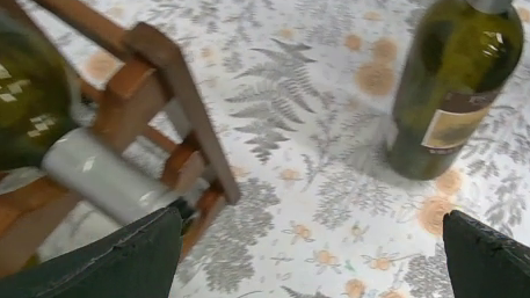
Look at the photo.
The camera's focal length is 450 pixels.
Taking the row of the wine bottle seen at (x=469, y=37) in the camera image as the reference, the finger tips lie below it.
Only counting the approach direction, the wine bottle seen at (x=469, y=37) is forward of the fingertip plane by 0.158 meters.
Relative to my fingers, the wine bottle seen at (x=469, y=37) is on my right.
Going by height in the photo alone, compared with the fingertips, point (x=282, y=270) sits lower.
